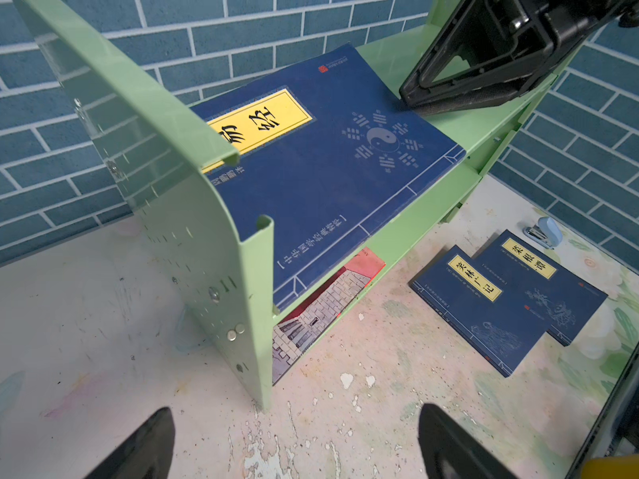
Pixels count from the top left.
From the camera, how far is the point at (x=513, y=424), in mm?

Roughly 385 mm.

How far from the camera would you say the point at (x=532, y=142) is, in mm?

Maybe 718 mm.

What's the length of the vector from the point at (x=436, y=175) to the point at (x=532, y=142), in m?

Straight line: 0.705 m.

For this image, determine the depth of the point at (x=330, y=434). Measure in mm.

About 334 mm from the camera.

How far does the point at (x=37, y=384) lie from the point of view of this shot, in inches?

12.4 in from the camera.

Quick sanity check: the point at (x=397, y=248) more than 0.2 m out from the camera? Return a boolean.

True

